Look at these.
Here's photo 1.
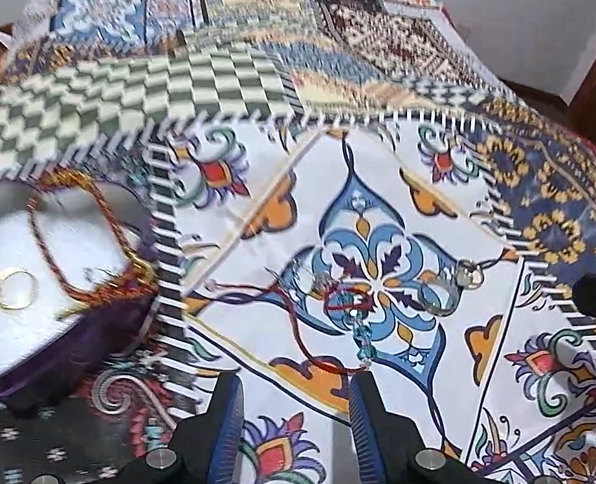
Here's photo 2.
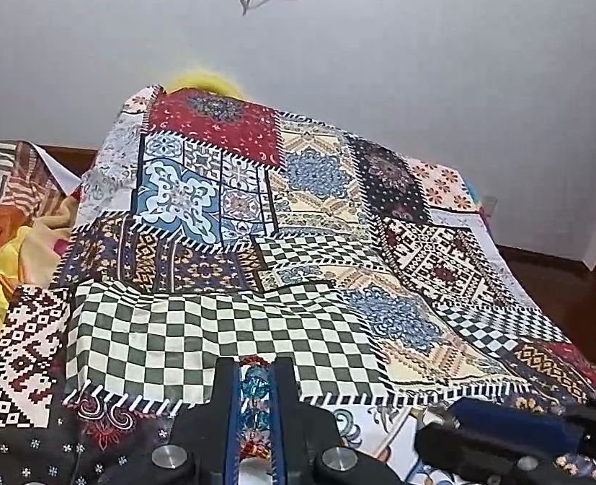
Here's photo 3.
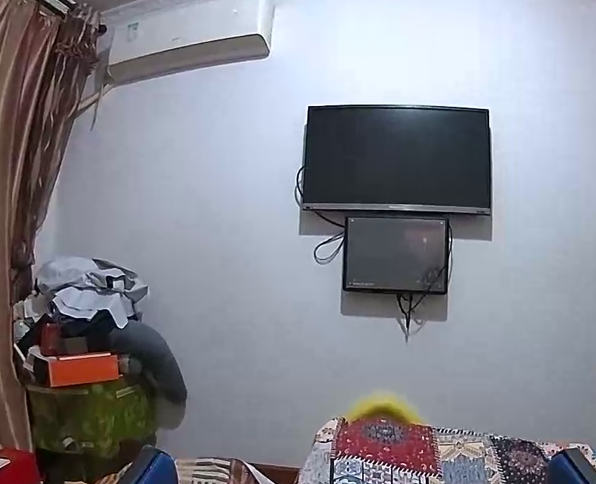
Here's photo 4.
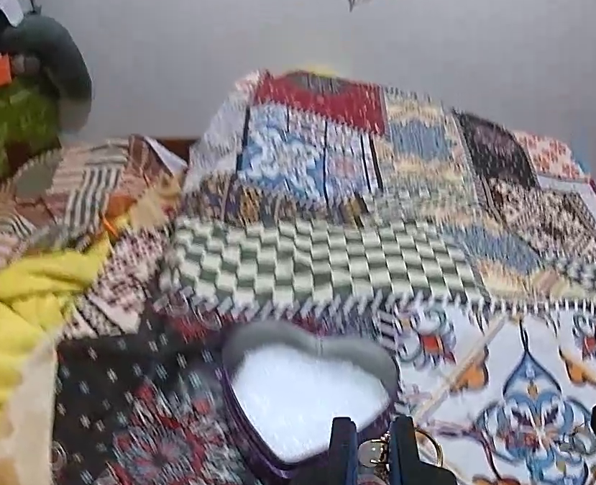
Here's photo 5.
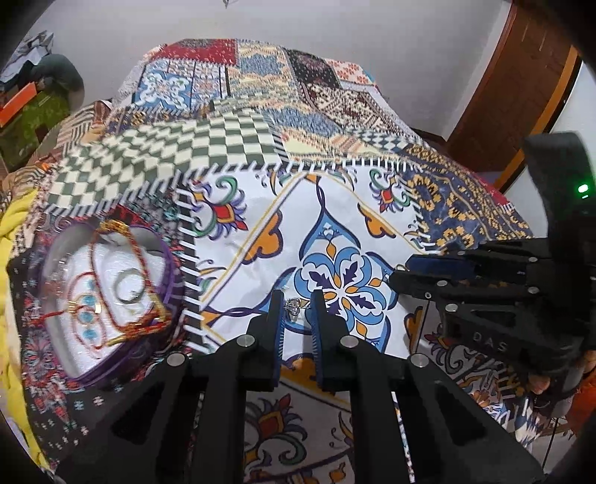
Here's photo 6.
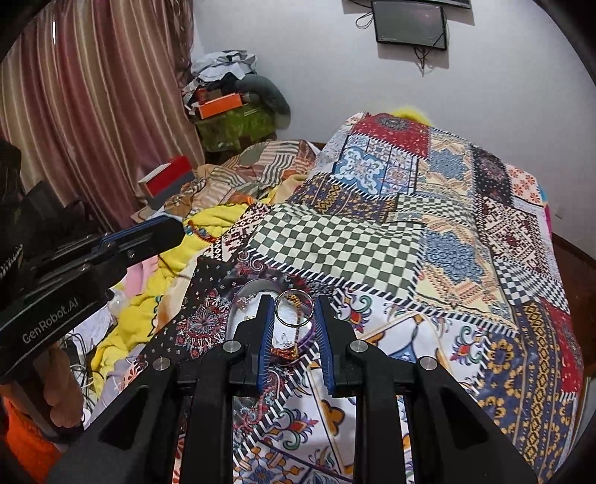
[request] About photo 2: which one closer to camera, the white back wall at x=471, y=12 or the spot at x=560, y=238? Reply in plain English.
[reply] It's the white back wall at x=471, y=12.
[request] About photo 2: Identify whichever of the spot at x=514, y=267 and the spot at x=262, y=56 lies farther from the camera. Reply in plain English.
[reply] My answer is the spot at x=514, y=267.
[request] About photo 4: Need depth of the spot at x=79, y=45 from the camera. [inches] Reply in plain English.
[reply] Depth: 56.2 in.
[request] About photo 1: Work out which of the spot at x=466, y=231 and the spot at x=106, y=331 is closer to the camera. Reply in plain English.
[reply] The spot at x=106, y=331 sits closer.
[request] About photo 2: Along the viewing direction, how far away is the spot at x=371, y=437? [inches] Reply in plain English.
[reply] Roughly 11.7 in from the viewpoint.
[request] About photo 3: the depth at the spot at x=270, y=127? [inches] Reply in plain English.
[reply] The camera is 74.7 in from the spot at x=270, y=127.
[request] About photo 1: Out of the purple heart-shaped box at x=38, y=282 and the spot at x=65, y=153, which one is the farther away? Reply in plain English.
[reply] It would be the spot at x=65, y=153.
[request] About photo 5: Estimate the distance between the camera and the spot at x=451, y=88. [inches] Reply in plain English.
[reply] It's roughly 52.4 in from the lens.
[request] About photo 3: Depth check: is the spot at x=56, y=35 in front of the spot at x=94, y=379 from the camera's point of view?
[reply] No
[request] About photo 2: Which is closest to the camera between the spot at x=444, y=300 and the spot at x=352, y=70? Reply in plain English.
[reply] Looks like the spot at x=444, y=300.
